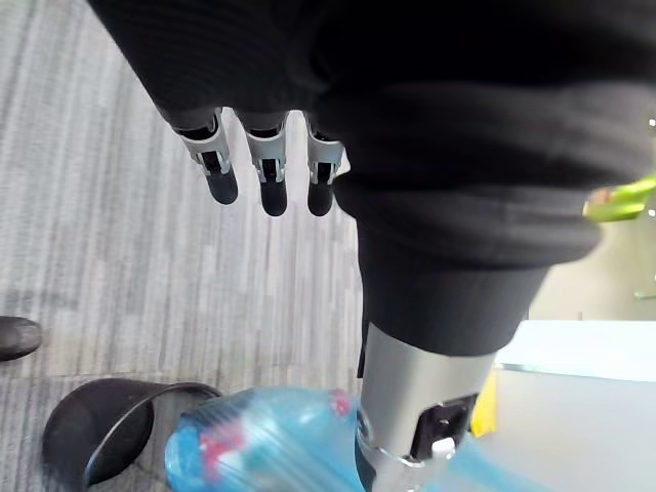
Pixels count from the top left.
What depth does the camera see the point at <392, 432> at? approximately 8.4 centimetres
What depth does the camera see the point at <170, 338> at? approximately 61.1 centimetres
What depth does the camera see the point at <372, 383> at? approximately 8.4 centimetres
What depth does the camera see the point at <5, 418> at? approximately 42.4 centimetres
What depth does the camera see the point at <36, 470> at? approximately 44.3 centimetres
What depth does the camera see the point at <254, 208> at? approximately 80.4 centimetres
